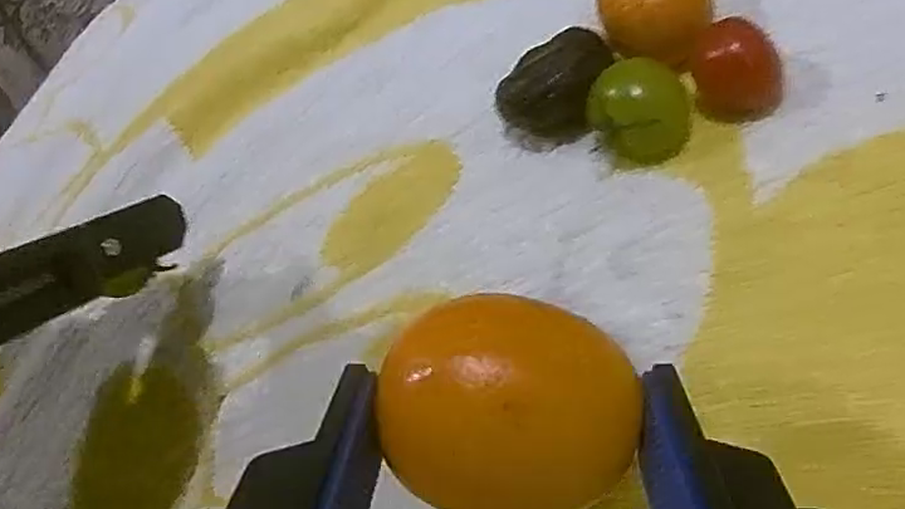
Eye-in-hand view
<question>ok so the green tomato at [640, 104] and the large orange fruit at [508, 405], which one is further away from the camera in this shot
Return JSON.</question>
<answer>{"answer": "green tomato"}</answer>
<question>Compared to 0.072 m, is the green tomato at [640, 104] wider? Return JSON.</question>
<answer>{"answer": false}</answer>
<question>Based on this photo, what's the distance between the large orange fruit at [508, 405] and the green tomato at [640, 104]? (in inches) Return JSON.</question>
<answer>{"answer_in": 5.0}</answer>
